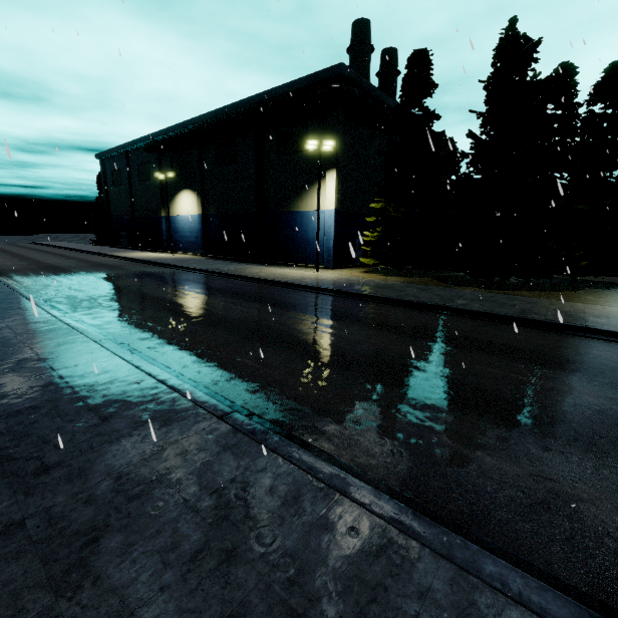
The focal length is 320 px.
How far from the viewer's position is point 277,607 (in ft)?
8.92

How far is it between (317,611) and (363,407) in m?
3.80

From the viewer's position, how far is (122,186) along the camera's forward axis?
5334 cm

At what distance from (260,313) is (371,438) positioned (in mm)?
8845

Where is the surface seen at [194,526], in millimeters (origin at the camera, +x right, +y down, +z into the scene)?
(-1222, 2310, 3443)

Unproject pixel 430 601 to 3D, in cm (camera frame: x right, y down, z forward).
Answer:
(104, 251, 278)

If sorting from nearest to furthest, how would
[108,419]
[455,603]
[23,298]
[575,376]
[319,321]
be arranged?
[455,603] → [108,419] → [575,376] → [319,321] → [23,298]

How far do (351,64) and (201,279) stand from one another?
3504 centimetres

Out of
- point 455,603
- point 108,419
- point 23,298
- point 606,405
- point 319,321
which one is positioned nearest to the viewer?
point 455,603

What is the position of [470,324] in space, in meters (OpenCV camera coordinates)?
(6.17, 0.60, 12.32)

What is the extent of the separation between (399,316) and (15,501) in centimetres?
1213

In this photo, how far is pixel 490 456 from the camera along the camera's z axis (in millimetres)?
4986

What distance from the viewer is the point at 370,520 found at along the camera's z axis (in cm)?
355

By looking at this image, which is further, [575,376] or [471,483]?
[575,376]

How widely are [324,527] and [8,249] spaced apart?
213ft

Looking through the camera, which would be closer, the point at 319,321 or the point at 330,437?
the point at 330,437

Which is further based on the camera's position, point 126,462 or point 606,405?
point 606,405

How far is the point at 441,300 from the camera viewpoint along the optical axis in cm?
1541

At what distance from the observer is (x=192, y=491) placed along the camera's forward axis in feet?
12.8

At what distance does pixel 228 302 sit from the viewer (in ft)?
50.5

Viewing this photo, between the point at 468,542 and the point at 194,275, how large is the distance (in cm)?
2397

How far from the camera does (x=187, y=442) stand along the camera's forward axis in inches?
188

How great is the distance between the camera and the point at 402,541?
10.9 ft
